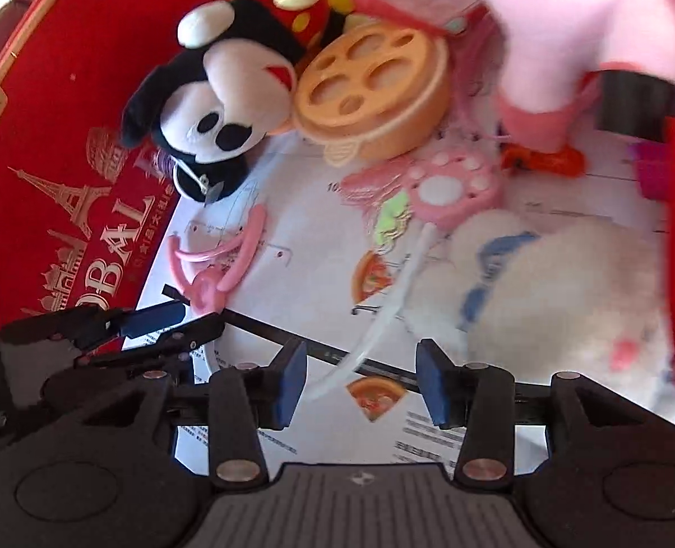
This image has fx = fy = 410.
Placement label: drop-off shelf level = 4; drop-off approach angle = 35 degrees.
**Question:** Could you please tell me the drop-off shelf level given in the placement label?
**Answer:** The drop-off shelf level is 4.

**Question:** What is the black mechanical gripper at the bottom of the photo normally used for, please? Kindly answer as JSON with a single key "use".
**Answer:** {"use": "grasping and holding objects"}

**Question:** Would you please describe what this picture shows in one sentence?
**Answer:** A dark robotic gripper reaches over a white printed surface scattered with plush toys, pink and orange plastic items and small pizza-slice pieces, with a red printed panel at the left.

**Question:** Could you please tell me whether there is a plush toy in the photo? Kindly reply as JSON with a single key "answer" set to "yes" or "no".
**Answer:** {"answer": "yes"}

**Question:** Relative to the camera, is the spot at (x=575, y=386) farther off than the spot at (x=295, y=22)? Write 1 for yes and 0 for no.
**Answer:** 0

